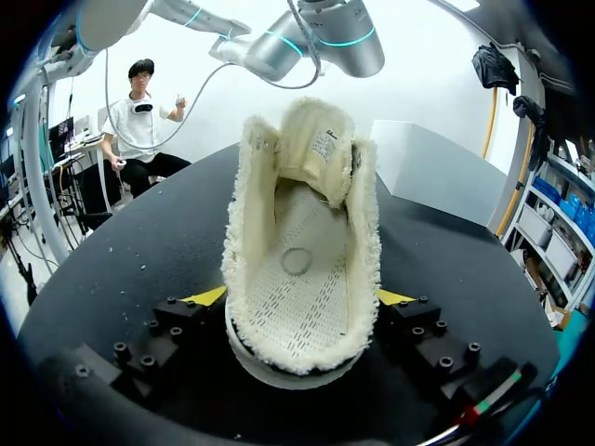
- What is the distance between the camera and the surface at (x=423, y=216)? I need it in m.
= 0.281
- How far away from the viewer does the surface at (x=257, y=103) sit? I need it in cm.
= 128.4
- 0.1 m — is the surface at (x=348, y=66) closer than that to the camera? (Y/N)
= N
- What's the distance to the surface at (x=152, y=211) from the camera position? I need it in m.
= 0.182
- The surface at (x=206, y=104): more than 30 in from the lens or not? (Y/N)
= Y
